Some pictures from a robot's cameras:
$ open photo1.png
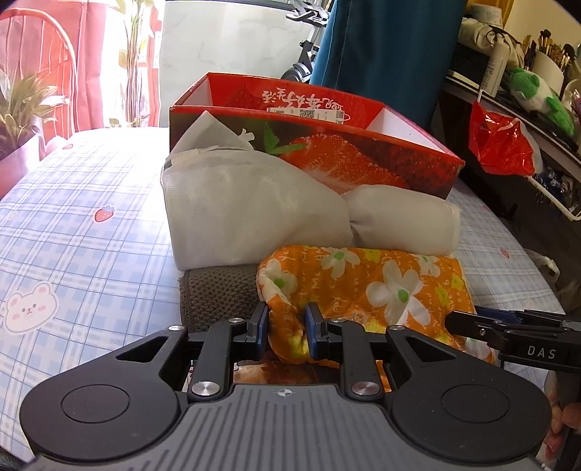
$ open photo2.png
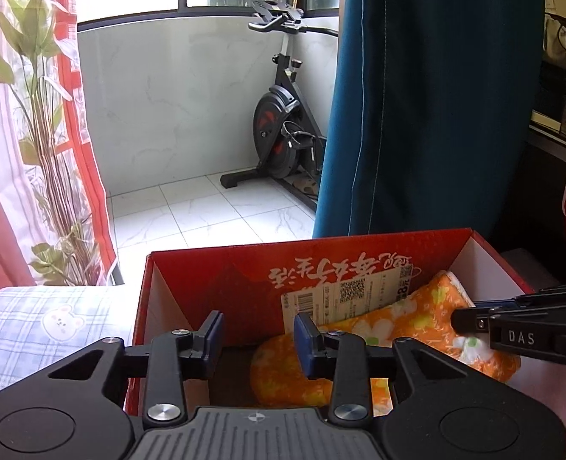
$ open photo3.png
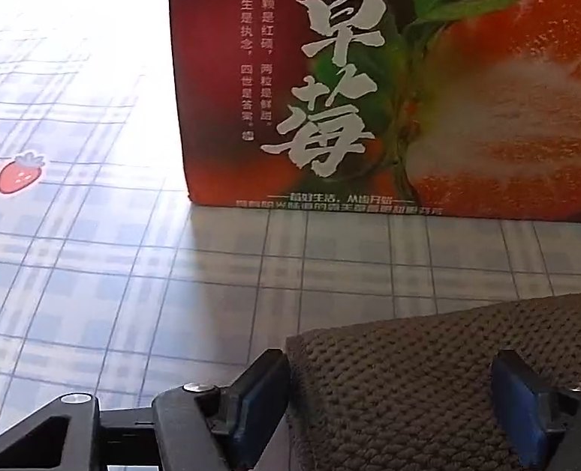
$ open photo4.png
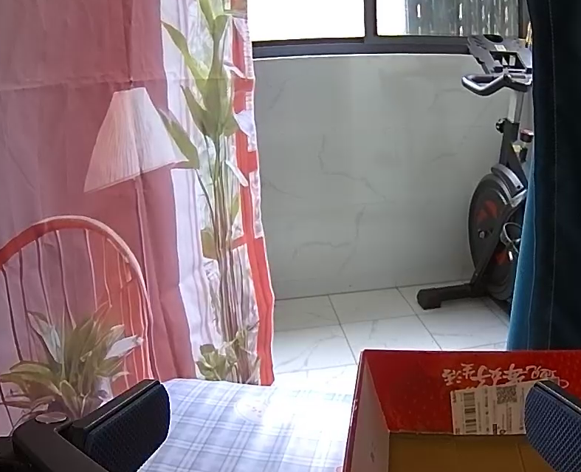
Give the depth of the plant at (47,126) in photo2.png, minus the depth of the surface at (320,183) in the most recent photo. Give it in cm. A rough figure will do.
-174cm.
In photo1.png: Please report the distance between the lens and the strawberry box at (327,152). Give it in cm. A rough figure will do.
About 23cm.
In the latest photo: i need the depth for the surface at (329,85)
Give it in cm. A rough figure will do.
About 214cm.
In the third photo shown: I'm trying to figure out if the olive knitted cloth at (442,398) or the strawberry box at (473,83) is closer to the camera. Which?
The olive knitted cloth.
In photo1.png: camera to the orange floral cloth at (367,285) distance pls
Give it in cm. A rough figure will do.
About 19cm.
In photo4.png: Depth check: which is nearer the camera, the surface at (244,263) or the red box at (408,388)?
The red box at (408,388).
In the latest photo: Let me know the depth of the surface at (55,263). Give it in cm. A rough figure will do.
About 58cm.
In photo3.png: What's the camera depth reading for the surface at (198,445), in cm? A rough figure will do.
About 8cm.
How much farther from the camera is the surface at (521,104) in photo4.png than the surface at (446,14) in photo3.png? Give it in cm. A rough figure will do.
165cm.
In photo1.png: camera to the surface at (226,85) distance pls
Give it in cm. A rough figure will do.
About 36cm.
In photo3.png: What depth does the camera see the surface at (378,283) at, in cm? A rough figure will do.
About 22cm.
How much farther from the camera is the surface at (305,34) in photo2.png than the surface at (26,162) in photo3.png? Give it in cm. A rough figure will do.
114cm.
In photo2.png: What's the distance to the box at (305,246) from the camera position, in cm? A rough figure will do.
About 25cm.
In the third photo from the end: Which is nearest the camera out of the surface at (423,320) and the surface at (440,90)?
The surface at (423,320).
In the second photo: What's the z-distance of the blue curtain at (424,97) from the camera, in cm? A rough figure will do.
About 33cm.
